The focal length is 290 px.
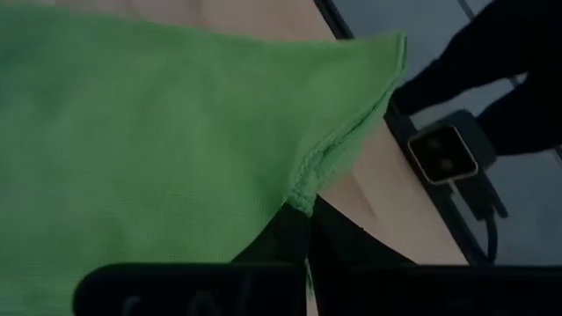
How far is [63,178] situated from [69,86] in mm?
57

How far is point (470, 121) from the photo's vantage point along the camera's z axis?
0.199 metres

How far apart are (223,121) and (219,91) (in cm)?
2.3

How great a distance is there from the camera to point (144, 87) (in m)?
0.186

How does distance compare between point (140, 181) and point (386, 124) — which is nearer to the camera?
point (140, 181)

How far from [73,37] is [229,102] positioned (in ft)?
0.349

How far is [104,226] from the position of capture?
15.7 centimetres

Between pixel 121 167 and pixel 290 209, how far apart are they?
12.6 centimetres

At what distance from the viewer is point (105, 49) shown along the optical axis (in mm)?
188

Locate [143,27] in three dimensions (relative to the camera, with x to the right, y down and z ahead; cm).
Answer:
(-9.7, -9.2, 20.1)

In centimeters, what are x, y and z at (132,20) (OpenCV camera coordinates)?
(-10.5, -9.7, 20.0)

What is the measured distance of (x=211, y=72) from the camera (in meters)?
0.204

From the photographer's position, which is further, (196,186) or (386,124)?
(386,124)

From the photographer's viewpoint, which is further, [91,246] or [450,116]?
[450,116]

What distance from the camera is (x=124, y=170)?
169 millimetres

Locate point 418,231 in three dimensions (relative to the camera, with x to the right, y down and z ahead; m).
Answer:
(0.109, 0.058, 0.224)

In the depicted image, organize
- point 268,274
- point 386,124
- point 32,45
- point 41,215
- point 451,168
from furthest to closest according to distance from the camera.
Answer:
point 386,124 > point 451,168 > point 32,45 > point 41,215 > point 268,274

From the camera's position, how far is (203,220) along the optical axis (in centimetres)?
17.4

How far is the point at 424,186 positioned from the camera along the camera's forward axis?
0.779 ft

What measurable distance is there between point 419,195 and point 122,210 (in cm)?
21.8

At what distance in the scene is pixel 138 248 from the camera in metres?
0.160

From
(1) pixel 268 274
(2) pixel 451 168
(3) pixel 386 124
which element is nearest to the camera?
(1) pixel 268 274
